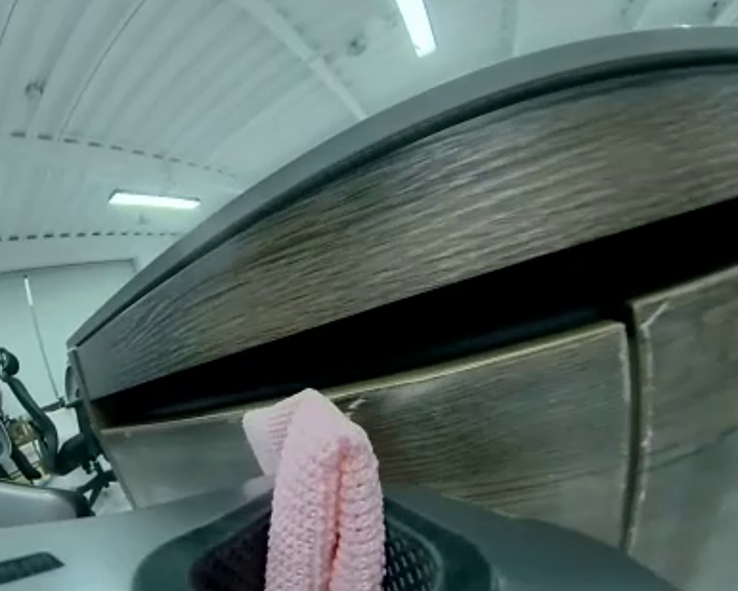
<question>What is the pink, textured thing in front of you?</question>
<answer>It looks like a folded piece of knitted or terry-like cloth.</answer>
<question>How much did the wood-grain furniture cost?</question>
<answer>Can't tell from the photo.</answer>
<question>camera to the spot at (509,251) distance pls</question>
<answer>approx. 92 mm</answer>
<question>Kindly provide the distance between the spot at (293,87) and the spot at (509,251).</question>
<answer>approx. 3332 mm</answer>
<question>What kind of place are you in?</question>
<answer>You're indoors, in a large space with a pale ribbed ceiling and bright strip lights.</answer>
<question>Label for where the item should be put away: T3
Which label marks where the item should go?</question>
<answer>The item should go to the place labelled T3.</answer>
